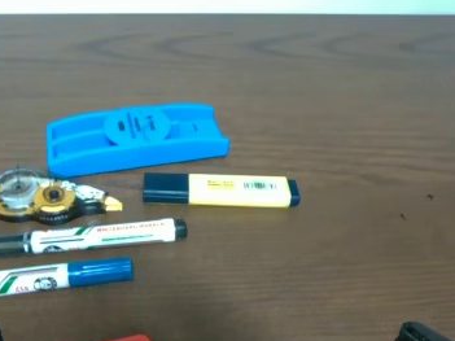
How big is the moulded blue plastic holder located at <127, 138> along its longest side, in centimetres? 13.8 centimetres
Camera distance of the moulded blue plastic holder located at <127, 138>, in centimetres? 32.9 centimetres
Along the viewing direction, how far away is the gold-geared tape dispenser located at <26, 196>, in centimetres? 30.1 centimetres
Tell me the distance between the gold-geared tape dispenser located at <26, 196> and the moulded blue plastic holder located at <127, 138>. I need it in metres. 0.087 metres
